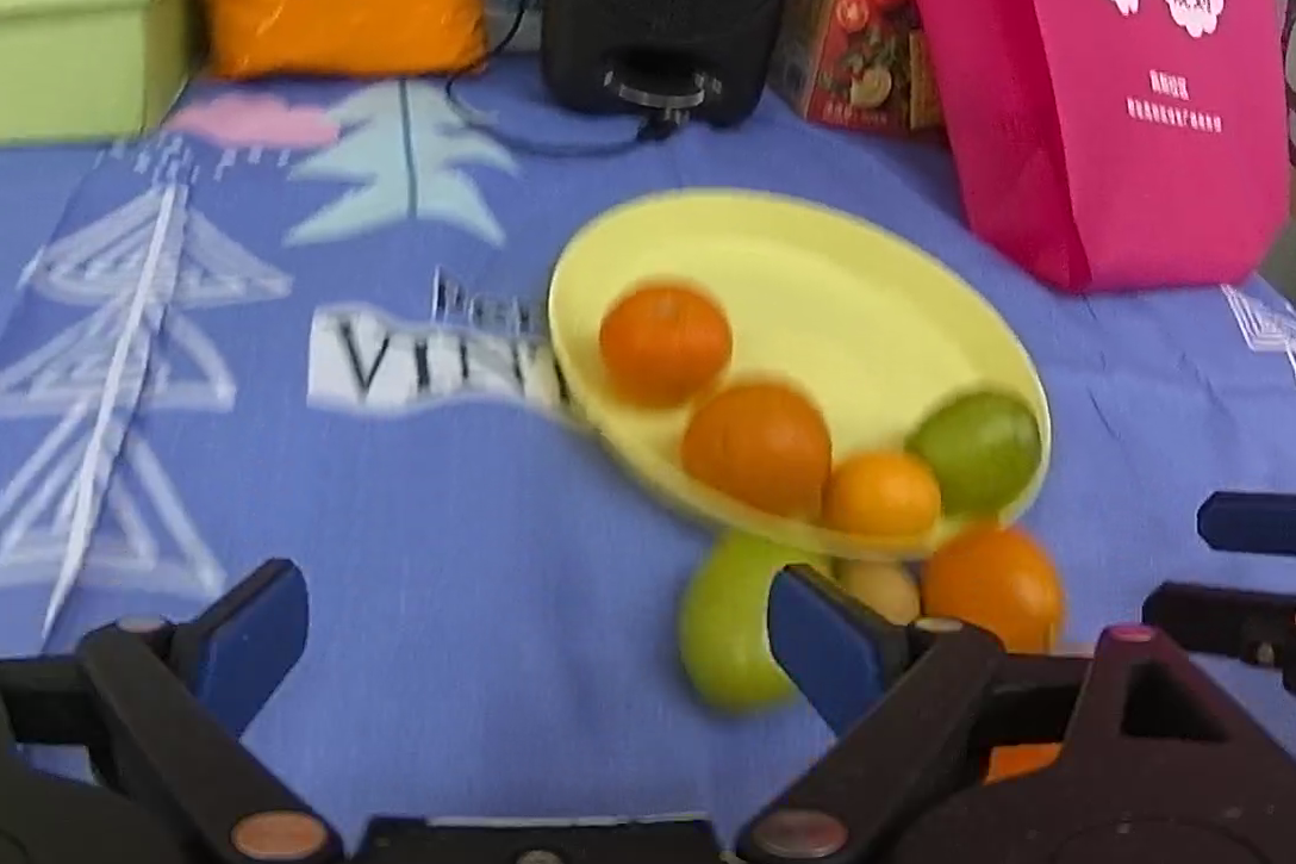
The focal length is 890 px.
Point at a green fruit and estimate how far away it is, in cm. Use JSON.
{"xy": [976, 442], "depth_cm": 24.4}
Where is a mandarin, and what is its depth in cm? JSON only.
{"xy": [756, 442], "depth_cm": 23.1}
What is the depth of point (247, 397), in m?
0.248
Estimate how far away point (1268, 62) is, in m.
0.416
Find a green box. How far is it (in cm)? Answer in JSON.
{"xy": [62, 33], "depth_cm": 32.4}
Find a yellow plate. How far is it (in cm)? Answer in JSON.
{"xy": [836, 309], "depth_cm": 34.0}
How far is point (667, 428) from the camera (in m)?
0.259
